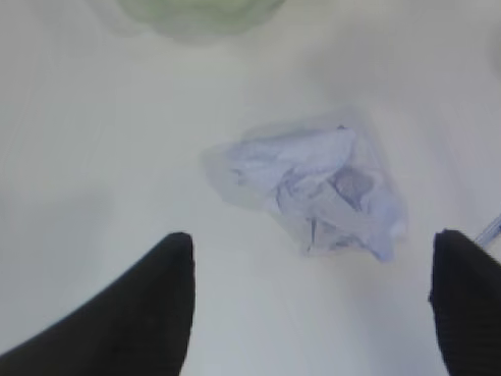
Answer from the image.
Question: How deep is the waste paper @ <314, 194> relative to the fingertips, in the gripper's pointing direction? Answer in a sentence.
Answer: The forward offset of the waste paper @ <314, 194> from the gripper's fingertips along the gripper's axis is 0.199 m.

Question: how much left or right till im lined up with the waste paper @ <314, 194>
Answer in a sentence.
Answer: The off-center distance of the waste paper @ <314, 194> from the gripper centerline is 0.003 m right.

